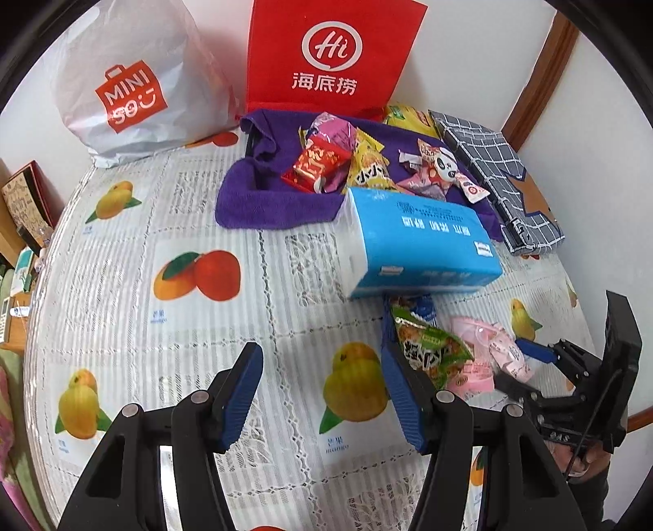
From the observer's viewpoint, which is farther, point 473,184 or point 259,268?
point 473,184

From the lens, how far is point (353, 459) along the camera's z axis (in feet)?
0.49

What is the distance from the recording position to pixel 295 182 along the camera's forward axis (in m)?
0.26

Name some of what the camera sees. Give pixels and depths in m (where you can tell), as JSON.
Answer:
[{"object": "green snack bag", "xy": [428, 347], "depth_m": 0.161}, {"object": "white plastic bag", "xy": [134, 77]}, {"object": "grey checked fabric box", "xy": [498, 179]}, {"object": "purple towel", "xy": [261, 200], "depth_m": 0.214}, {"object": "red paper bag", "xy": [330, 53]}, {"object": "red packet", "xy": [316, 165], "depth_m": 0.248}]

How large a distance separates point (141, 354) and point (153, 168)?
0.25 metres

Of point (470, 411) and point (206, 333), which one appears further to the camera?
point (206, 333)

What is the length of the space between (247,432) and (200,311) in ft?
0.34

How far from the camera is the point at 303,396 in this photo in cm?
17.1

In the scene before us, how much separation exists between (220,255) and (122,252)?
0.371 ft

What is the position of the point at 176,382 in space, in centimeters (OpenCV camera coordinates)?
(-11.0, 7.4, 15.7)

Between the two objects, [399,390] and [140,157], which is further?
[140,157]

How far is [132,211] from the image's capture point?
0.722ft

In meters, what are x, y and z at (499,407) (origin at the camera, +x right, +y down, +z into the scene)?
(0.182, 0.127, 0.185)

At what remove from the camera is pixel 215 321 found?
0.19 meters

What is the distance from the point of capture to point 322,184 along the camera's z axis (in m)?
0.26

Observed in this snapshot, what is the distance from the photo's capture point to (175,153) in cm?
28.0

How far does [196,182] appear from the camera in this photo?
0.26 m

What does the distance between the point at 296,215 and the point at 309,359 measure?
13.2 centimetres
